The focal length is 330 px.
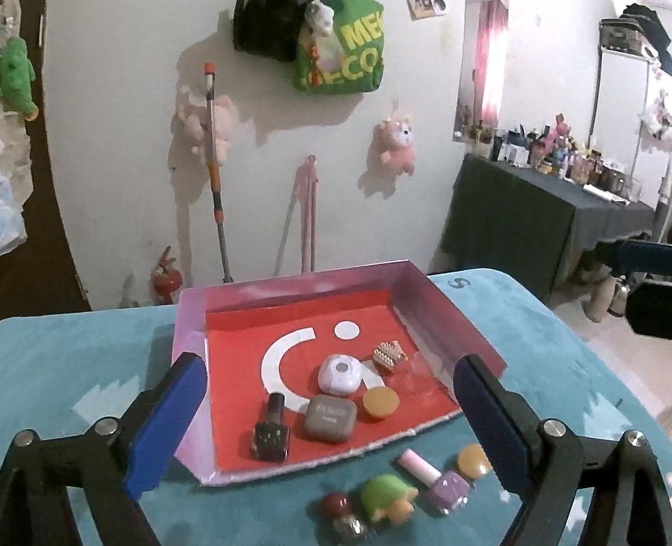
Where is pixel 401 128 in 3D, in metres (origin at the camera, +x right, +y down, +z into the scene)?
(0.269, -0.579, 1.229)

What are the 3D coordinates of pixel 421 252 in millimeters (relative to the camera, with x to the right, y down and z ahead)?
(457, -109, 1723)

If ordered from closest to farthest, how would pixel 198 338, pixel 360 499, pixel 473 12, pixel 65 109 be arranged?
pixel 360 499 < pixel 198 338 < pixel 65 109 < pixel 473 12

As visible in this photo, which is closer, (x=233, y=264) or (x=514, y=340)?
(x=514, y=340)

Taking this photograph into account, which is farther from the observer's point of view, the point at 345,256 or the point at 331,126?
the point at 345,256

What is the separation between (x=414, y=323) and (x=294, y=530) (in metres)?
0.312

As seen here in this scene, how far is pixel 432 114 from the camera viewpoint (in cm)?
132.2

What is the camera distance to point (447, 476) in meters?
0.243

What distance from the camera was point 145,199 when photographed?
1.113m

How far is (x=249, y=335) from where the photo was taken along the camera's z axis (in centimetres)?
40.8

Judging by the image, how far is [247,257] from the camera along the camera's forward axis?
1.398 m

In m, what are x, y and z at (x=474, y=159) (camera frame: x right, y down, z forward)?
(0.662, -0.536, 1.408)

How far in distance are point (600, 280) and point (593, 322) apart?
29.5 centimetres

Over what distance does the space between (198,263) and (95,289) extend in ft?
1.717

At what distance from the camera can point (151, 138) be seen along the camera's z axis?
39.60 inches

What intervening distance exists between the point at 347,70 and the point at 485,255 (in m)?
1.008

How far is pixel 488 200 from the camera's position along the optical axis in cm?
137.0

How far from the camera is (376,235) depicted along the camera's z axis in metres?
1.568

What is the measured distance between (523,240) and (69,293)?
1893mm

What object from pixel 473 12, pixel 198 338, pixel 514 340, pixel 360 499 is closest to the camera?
pixel 360 499

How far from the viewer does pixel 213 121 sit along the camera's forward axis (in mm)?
959

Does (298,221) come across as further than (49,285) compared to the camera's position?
Yes

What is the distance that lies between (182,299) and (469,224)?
57.04 inches
